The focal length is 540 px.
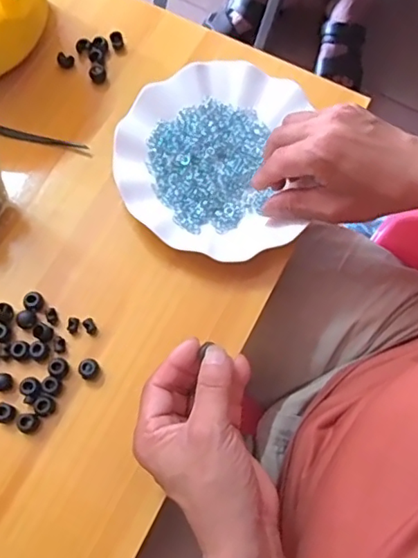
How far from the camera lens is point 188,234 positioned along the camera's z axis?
0.442 metres

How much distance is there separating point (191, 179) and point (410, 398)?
0.809ft

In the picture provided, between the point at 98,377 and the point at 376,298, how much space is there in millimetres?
256

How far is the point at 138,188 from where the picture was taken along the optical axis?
18.08 inches

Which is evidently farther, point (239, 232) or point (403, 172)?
point (239, 232)

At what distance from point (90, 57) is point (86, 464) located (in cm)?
37.0

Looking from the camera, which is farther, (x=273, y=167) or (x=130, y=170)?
(x=130, y=170)

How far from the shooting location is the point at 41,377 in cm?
41.2

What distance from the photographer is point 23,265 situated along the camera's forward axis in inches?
17.84

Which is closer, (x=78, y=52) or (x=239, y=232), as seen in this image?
(x=239, y=232)

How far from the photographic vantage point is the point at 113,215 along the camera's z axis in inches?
18.69

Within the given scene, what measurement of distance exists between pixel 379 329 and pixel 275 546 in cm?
22.8

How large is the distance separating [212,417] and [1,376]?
0.581 feet

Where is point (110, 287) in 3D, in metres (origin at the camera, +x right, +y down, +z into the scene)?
(-0.081, 0.008, 0.448)

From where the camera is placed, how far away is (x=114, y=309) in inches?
17.34

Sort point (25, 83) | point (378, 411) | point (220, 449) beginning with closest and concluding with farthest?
point (220, 449), point (378, 411), point (25, 83)

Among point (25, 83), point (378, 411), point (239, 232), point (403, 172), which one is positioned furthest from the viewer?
point (25, 83)

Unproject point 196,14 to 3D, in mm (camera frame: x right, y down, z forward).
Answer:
(-28, -576, 1221)

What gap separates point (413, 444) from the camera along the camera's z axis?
1.042 feet

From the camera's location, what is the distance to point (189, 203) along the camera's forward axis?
45.6cm

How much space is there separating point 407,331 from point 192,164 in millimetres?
241

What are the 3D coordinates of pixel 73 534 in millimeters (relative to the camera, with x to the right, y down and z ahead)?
(-97, 182, 379)

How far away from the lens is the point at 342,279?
50.0 centimetres
